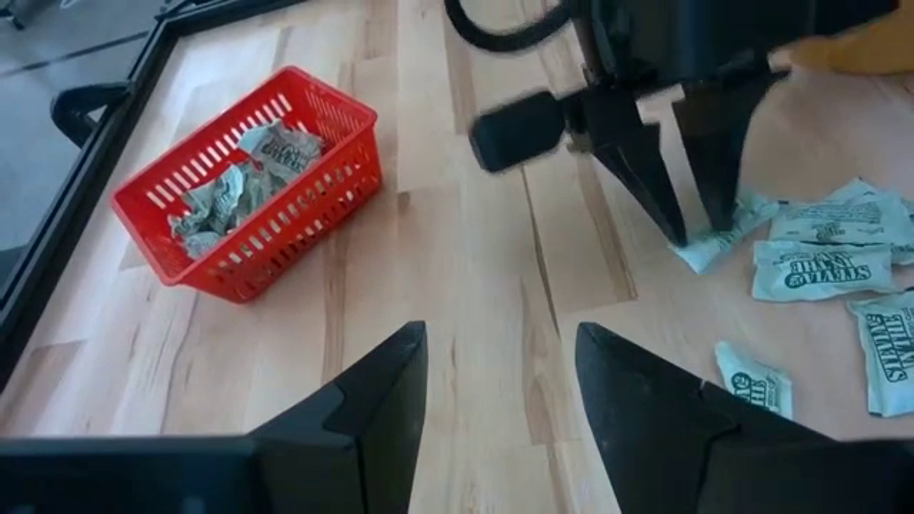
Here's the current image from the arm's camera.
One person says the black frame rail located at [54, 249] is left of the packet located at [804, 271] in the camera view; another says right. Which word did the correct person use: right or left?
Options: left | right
left
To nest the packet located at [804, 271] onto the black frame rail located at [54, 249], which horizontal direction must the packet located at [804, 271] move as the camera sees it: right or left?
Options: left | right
left
